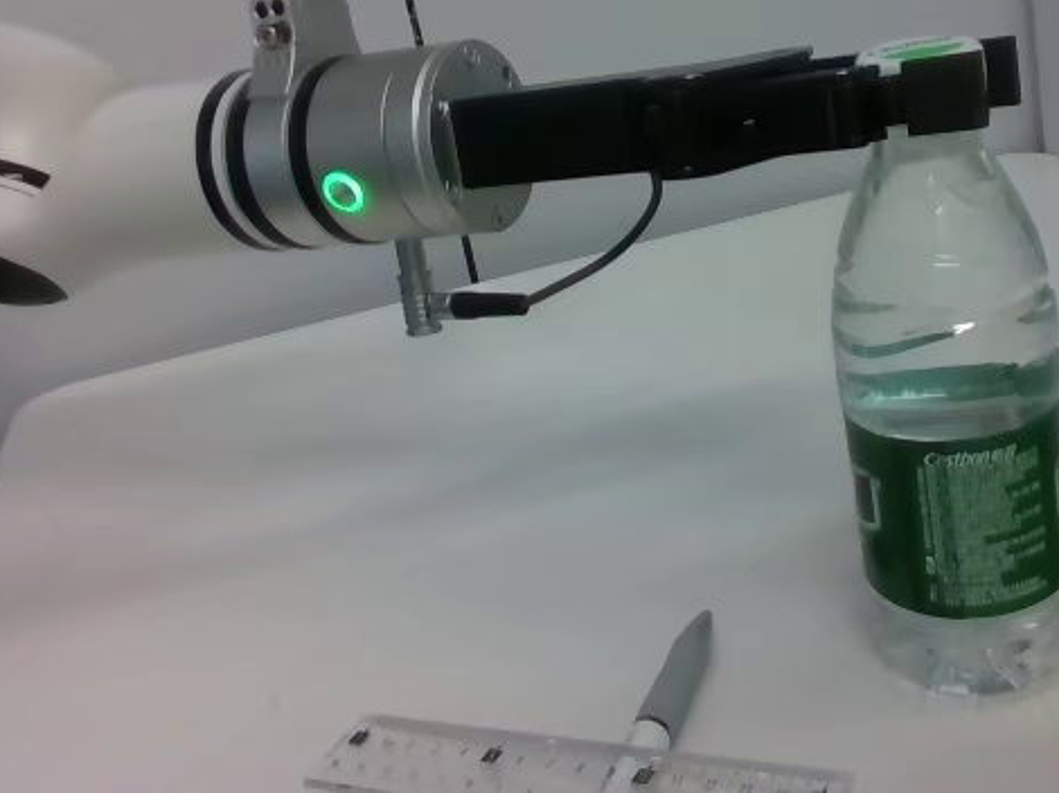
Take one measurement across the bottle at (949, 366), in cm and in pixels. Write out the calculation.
Real span ≈ 15.6 cm
Endpoints: (926, 135), (982, 694)
Span in the image = sqrt((982 - 926)^2 + (694 - 135)^2) = 562 px
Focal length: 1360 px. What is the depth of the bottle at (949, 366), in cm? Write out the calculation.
Depth = focal length * real span / span in the image = 1360 * 15.6 / 562 = 37.8 cm
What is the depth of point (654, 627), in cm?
43.3
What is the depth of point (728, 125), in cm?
34.3
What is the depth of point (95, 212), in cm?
40.0
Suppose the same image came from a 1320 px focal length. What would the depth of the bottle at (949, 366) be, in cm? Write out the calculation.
Depth = focal length * real span / span in the image = 1320 * 15.6 / 562 = 36.6 cm
